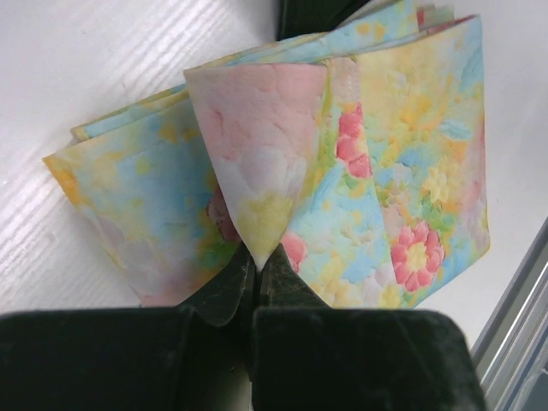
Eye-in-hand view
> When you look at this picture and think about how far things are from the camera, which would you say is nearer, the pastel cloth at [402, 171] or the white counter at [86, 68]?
white counter
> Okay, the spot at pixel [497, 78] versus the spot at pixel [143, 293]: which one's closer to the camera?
spot at pixel [143, 293]
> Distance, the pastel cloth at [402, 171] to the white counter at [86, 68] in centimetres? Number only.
15.9
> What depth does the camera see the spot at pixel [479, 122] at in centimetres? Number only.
20.2
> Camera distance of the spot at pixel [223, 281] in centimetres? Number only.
9.5
